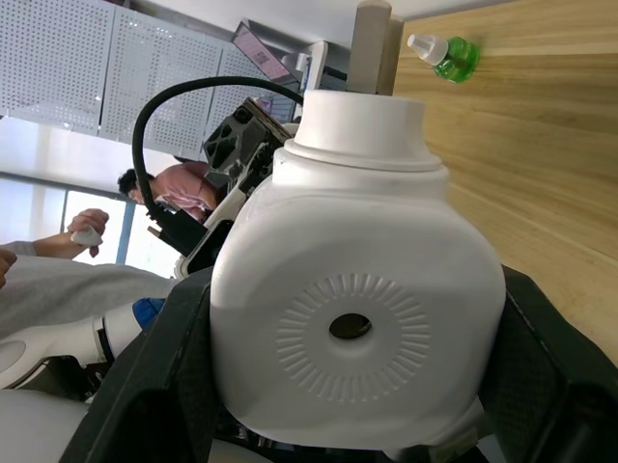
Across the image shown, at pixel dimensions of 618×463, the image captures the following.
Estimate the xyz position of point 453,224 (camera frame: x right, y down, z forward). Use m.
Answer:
(0.026, -0.001, 0.067)

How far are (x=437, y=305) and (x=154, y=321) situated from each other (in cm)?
5.3

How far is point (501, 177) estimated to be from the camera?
0.366 meters

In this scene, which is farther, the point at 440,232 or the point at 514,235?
the point at 514,235

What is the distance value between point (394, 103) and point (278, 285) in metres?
0.038

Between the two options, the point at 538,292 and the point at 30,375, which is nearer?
the point at 538,292

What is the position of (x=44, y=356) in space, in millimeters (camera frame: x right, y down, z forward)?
(-218, 104, 309)

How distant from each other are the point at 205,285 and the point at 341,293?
0.100 feet

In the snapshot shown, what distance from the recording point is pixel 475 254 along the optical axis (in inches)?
2.65

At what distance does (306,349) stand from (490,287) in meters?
0.036

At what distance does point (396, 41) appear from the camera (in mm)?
73

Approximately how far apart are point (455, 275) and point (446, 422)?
0.036 m

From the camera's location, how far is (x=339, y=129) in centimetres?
6.9

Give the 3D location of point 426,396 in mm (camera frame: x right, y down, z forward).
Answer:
(24, 34, 77)

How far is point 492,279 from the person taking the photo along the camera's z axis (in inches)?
2.71

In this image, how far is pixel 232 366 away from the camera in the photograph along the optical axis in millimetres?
74

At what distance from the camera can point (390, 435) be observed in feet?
0.266

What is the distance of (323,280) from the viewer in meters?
0.068

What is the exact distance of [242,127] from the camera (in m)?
0.210

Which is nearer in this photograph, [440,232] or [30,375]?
[440,232]

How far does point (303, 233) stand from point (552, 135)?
13.63 inches
